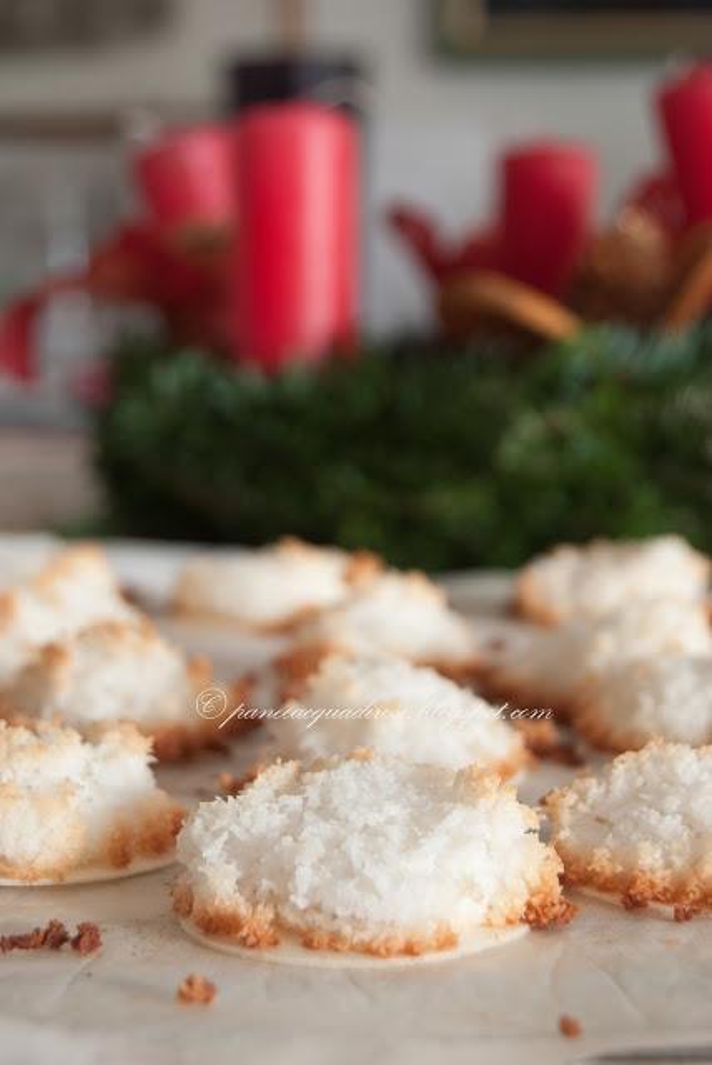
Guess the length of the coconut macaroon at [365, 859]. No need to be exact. approximately 53 mm
